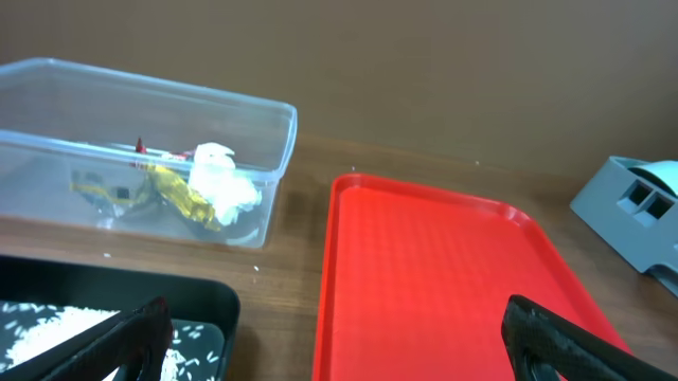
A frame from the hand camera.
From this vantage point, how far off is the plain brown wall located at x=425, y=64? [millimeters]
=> It's 563 mm away.
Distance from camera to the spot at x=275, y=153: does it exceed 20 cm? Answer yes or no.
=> yes
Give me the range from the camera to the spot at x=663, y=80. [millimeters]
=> The depth is 599 mm.
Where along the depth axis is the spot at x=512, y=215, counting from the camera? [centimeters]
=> I'd estimate 51.0 cm.
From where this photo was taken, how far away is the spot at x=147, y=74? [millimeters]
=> 550 mm from the camera.
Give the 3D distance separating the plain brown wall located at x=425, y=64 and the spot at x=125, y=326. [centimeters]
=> The distance is about 57.5 cm.
